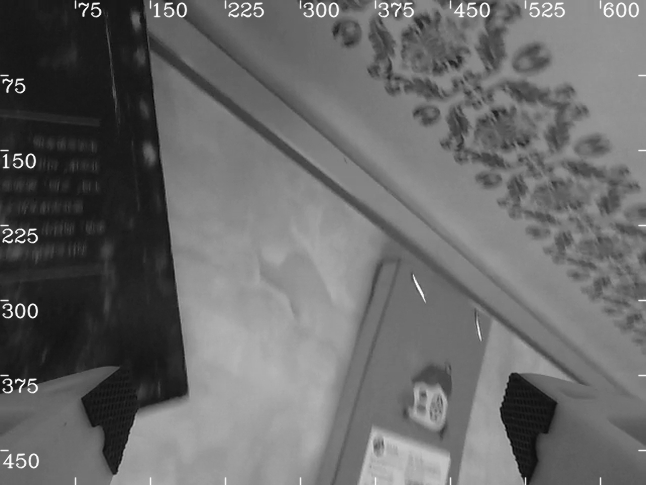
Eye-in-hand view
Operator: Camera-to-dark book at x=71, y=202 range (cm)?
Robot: 13.5 cm
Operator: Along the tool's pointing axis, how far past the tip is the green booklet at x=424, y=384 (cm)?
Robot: 9.3 cm
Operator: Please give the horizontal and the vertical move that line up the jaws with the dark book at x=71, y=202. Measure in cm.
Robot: Left: 8.5 cm / up: 2.6 cm
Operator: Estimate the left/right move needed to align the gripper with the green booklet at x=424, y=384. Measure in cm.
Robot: Right: 5.8 cm
